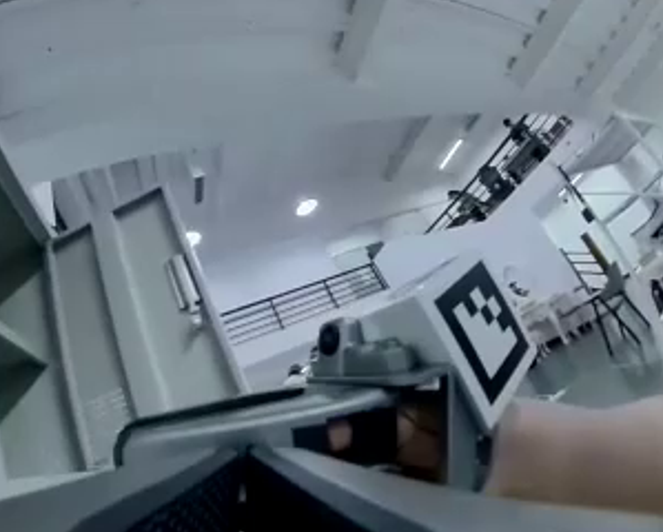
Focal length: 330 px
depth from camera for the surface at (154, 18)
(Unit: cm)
108.2
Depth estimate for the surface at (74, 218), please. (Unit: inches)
135.4
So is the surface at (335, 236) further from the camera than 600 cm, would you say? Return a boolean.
True
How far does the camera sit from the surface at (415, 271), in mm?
7154
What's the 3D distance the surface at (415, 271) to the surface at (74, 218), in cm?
624.9
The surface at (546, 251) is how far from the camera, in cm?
521.9
